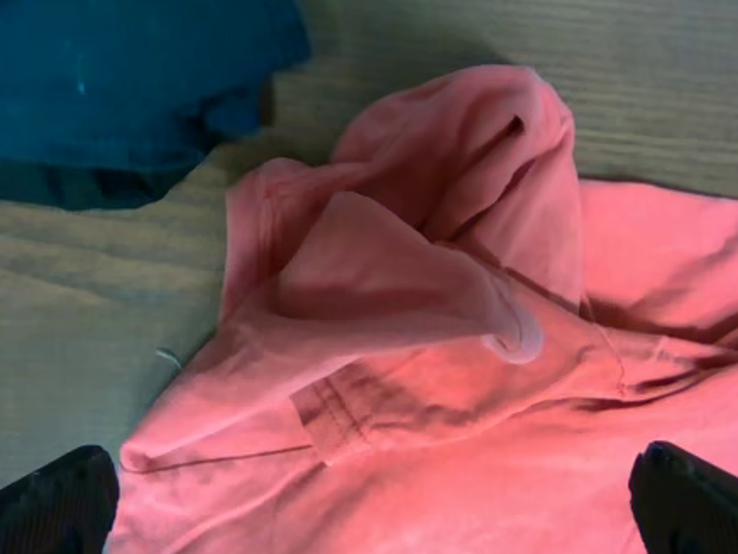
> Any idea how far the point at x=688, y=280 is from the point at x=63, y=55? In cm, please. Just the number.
26.8
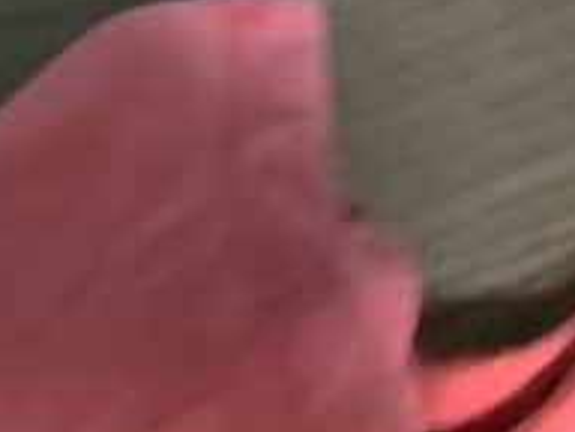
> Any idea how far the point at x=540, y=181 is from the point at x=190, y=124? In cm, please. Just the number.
8.9
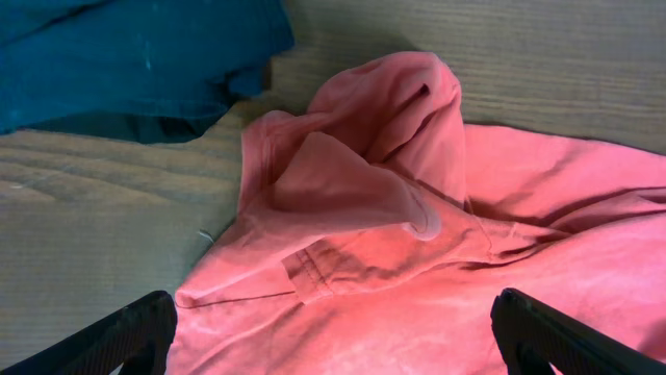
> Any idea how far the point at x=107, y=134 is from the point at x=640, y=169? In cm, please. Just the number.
40.7
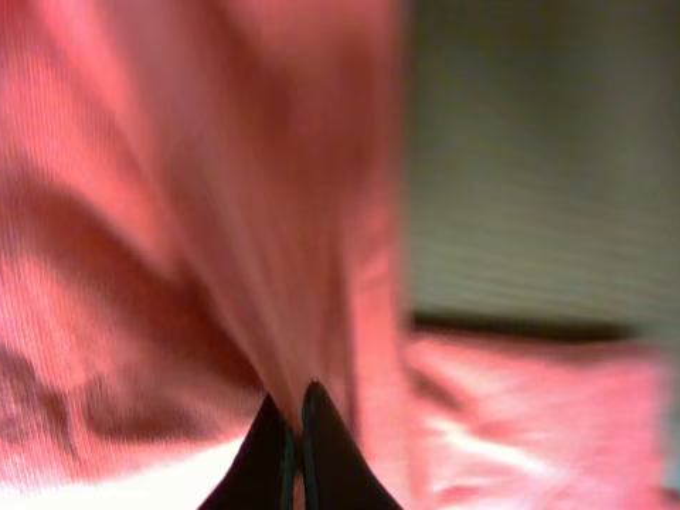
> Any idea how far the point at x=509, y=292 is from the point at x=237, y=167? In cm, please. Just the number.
9.6
